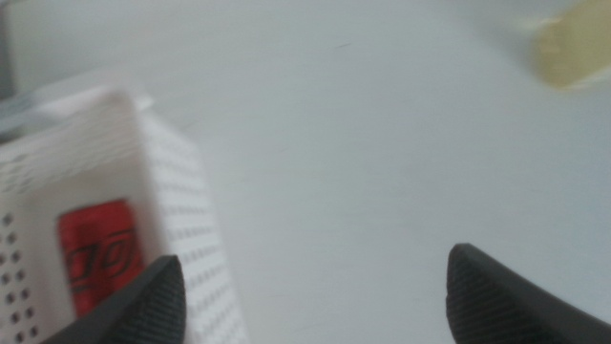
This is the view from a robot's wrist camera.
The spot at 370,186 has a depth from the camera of 35.4 cm.
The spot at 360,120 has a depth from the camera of 36.1 cm.
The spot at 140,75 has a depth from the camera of 38.2 cm.
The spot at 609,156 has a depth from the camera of 34.2 cm.
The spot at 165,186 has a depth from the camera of 25.3 cm.
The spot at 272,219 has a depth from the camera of 35.7 cm.
